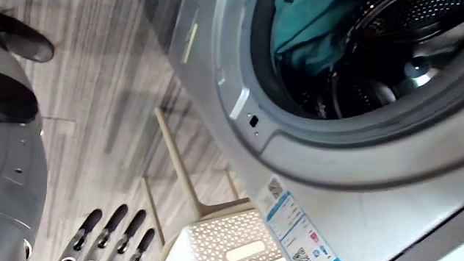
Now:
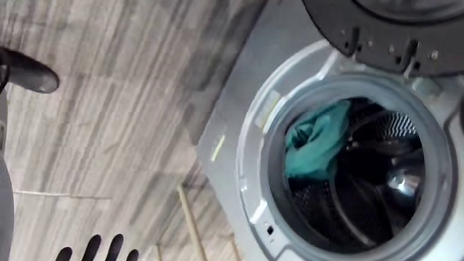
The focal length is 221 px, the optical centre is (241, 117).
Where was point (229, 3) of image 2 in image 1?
out of view
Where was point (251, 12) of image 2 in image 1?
out of view
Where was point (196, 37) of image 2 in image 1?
out of view
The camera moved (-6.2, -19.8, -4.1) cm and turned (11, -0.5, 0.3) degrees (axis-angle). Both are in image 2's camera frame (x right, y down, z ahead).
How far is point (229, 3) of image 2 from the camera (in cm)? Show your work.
Same point in image 1: out of view, so can't triangulate
Depth by eye ~ 73.5 cm
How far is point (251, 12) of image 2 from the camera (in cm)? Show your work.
Same point in image 1: out of view, so can't triangulate
Depth by eye ~ 78.7 cm
